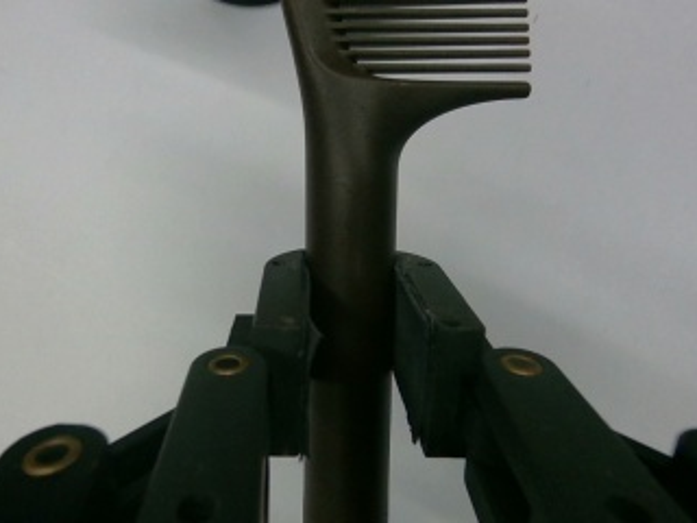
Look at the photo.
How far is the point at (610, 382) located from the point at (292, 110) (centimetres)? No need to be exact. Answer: around 18 centimetres
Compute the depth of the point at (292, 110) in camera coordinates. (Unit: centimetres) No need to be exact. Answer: around 22 centimetres
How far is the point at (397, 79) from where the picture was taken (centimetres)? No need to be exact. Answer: around 8 centimetres
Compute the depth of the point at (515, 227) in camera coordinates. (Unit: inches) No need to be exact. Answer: around 8 inches
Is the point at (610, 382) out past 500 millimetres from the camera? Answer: no
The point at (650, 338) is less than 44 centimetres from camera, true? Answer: yes
